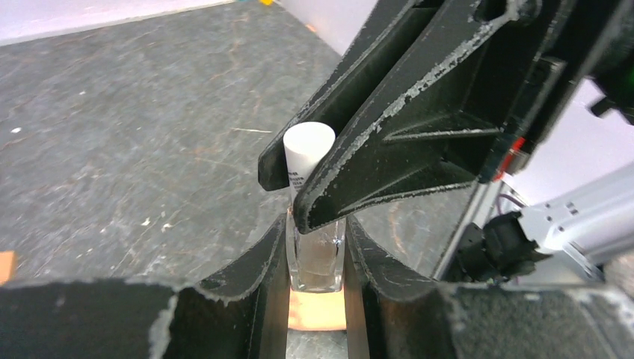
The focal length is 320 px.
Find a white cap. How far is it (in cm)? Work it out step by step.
Location: (309, 137)
Endpoints: (283, 144), (315, 167)
Size in the image = sqrt((315 - 283)**2 + (167 - 144)**2) = 39 px
Actual size ~ 1.2 cm
Depth = focal length * actual size / size in the image = 320 * 1.2 / 39 = 9.8 cm
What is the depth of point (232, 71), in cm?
62.3
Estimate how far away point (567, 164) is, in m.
0.676
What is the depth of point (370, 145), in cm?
10.0
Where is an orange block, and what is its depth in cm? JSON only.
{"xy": [7, 256], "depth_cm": 32.6}
